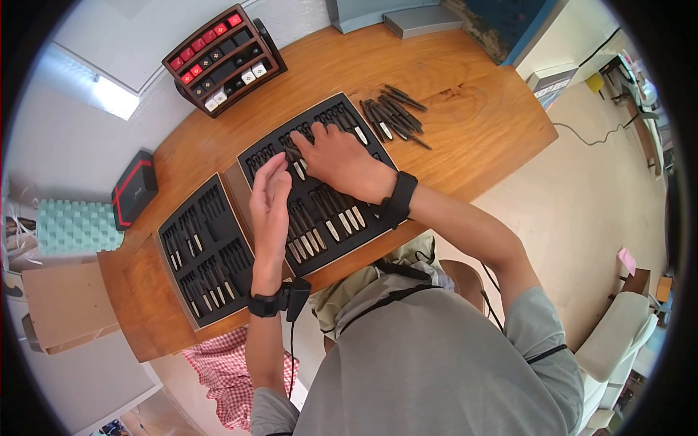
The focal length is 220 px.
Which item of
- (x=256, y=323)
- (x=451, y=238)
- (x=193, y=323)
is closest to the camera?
(x=451, y=238)

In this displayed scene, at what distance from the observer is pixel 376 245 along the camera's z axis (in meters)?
0.352

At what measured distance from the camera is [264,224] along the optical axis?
26.0 centimetres

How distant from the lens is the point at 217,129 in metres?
0.390

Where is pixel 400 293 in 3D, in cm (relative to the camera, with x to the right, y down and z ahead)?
(13.3, 15.7, 46.8)

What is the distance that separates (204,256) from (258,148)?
0.229 metres

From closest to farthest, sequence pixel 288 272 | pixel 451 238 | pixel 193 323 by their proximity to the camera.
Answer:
1. pixel 451 238
2. pixel 288 272
3. pixel 193 323

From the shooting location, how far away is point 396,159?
35.2 centimetres

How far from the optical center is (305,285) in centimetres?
31.0

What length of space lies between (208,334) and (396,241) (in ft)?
1.451

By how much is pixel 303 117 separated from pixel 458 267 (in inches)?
23.39

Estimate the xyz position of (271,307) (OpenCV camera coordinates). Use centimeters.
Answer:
(-9.4, 11.5, 27.9)

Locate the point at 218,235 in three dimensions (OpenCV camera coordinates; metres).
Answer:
(-0.226, 0.022, 0.367)

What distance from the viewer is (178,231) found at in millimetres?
377

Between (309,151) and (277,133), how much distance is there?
11.0 cm

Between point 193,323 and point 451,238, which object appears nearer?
point 451,238

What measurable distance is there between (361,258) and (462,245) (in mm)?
164

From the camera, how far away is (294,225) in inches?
13.87

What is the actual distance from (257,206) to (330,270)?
16.4 cm

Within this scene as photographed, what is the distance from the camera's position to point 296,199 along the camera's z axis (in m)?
0.352

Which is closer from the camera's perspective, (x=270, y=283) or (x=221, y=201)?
(x=270, y=283)

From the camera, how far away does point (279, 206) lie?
0.255 m
